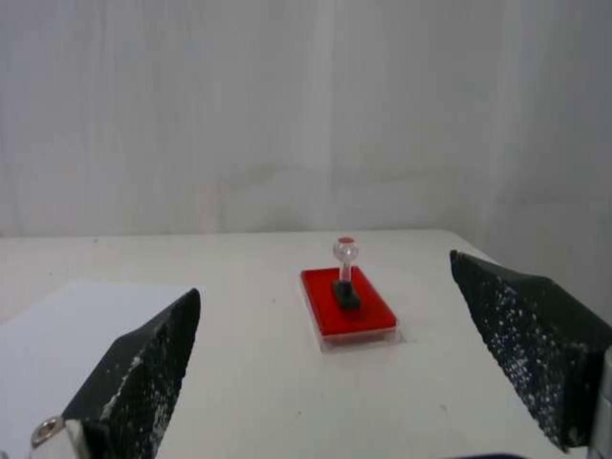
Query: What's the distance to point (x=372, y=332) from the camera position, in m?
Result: 0.356 m from the camera.
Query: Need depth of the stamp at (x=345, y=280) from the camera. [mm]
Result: Looks like 394 mm.
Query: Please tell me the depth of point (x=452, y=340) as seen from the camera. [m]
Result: About 0.359 m from the camera.
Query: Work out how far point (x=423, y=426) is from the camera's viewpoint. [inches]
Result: Point (x=423, y=426) sits about 10.5 in away.
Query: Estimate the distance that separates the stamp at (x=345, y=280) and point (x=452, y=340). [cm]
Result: Just about 13.4 cm.
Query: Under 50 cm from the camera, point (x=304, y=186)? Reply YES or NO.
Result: NO
